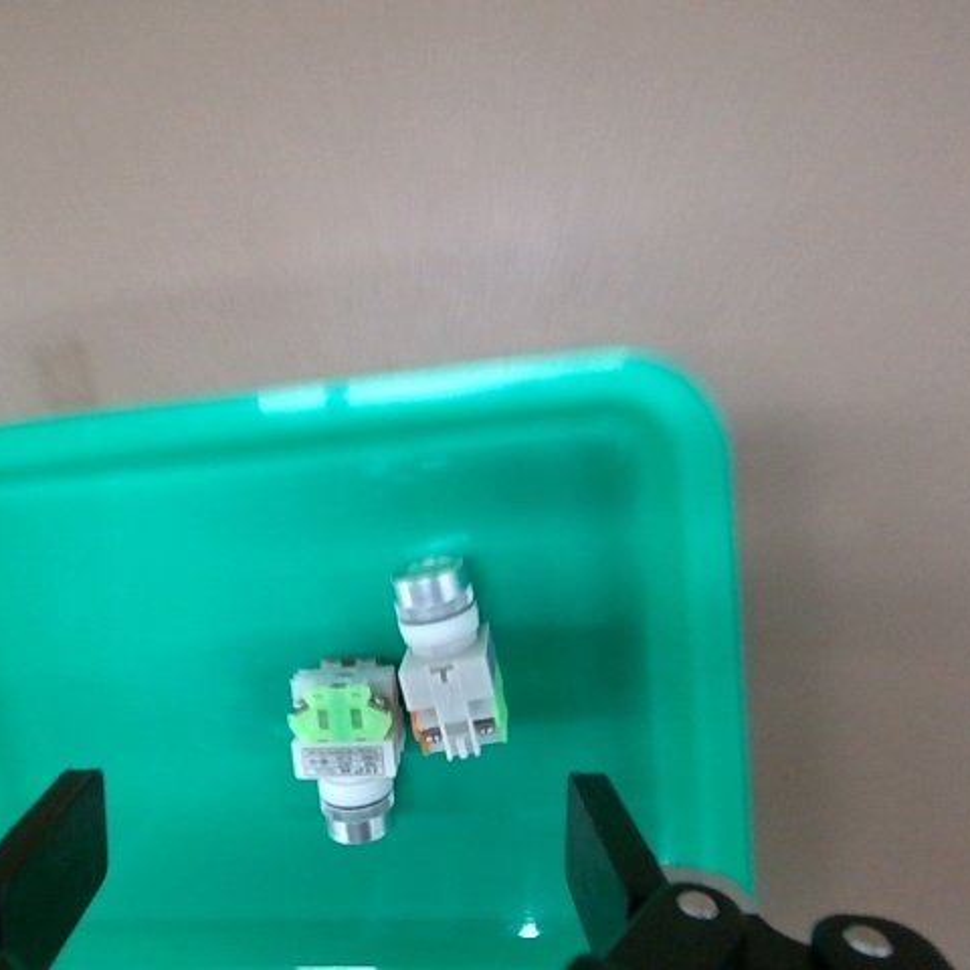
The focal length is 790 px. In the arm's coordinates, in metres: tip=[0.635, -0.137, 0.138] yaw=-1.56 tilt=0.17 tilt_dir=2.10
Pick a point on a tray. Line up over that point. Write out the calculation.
Tray: pixel (41, 609)
Where the gripper would land: (409, 610)
Error right in the image ≈ -0.158 m
Error up in the image ≈ -0.011 m
Image right, in the arm's axes = (cos(yaw), sin(yaw)) = (cos(-1.56), sin(-1.56)) = (0.011, -1.000)
Image up, in the arm's axes = (-sin(yaw), cos(yaw)) = (1.000, 0.011)
Move = error right × image right + error up × image up = -0.158 × (0.011, -1.000) + (-0.011) × (1.000, 0.011) = (-0.013, 0.158) m
Goal = tip + move = (0.635, -0.137) + (-0.013, 0.158) = (0.622, 0.021) m
Distance to move = √((-0.013)² + 0.158²) = 0.159 m
Already lined up (within 0.02 m)? 0.159 ≥ 0.02, so no
